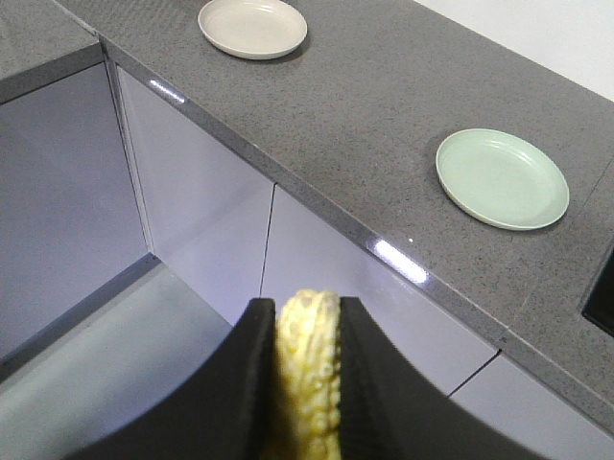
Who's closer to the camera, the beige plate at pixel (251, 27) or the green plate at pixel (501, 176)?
the green plate

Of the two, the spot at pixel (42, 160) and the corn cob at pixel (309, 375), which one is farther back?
the spot at pixel (42, 160)

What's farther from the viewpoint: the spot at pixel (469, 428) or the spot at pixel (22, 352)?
the spot at pixel (22, 352)

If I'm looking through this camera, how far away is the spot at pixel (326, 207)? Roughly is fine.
67 centimetres

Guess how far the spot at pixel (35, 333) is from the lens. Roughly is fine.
120 centimetres

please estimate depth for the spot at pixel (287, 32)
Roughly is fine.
87 centimetres

